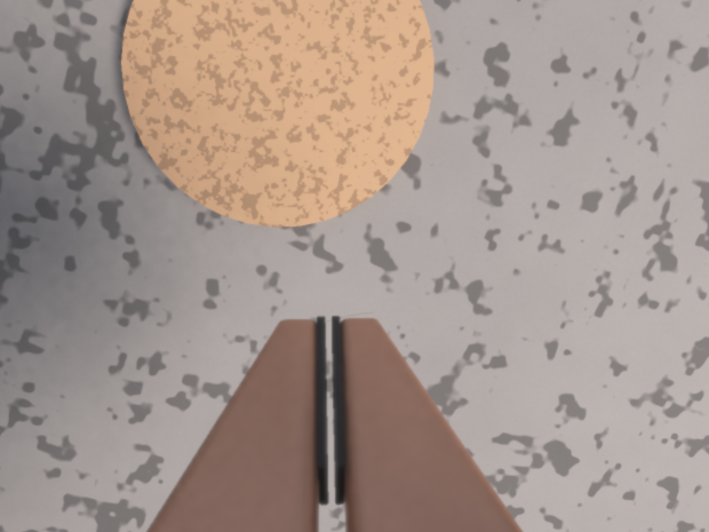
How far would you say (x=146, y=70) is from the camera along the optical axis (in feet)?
0.62

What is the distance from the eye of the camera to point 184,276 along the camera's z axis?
20.9 cm

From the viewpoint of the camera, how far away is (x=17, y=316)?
0.673ft

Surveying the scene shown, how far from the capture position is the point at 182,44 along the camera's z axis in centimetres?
18.9

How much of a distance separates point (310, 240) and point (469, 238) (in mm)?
49

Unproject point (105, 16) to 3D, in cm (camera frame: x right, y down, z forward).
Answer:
(-6.7, -6.7, 18.9)

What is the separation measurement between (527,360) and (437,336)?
0.03 meters

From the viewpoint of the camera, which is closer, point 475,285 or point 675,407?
point 475,285

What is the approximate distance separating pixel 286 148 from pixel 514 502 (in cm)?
14.2

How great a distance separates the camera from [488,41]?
8.01 inches

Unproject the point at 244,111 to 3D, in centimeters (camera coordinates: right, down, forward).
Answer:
(-3.1, -4.3, 19.5)

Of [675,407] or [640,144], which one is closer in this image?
[640,144]

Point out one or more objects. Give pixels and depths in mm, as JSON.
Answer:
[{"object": "coaster", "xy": [278, 95], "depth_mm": 196}]

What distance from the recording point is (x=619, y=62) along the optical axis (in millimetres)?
210

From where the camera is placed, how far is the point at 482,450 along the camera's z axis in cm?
23.6

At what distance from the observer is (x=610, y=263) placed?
8.87 inches

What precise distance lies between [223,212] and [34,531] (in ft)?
0.40
